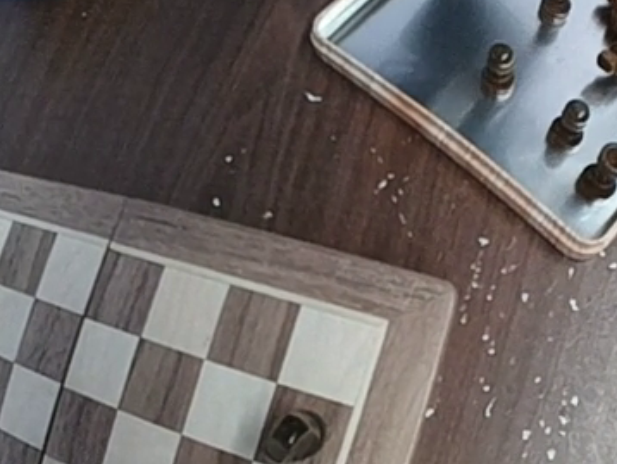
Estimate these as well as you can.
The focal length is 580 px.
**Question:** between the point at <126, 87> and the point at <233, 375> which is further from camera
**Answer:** the point at <126, 87>

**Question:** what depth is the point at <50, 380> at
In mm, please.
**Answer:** 225 millimeters

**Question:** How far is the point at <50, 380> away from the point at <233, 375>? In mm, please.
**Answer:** 83 millimeters

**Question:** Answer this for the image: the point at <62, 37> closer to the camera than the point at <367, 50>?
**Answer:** nope

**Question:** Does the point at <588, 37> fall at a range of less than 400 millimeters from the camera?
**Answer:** yep

